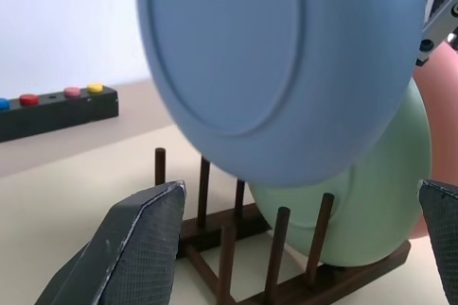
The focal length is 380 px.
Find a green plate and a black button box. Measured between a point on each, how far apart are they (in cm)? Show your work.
Green plate: pixel (367, 202), depth: about 25.2 cm
Black button box: pixel (45, 109), depth: about 49.7 cm
Offset across the image: about 37.7 cm
Depth offset = 49.7 - 25.2 = 24.5 cm
Total distance = sqrt(offset across the image^2 + depth offset^2) = sqrt(37.7^2 + 24.5^2) = 45.0 cm
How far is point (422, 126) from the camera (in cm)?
23.2
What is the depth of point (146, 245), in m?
0.07
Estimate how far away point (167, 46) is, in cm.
21.6
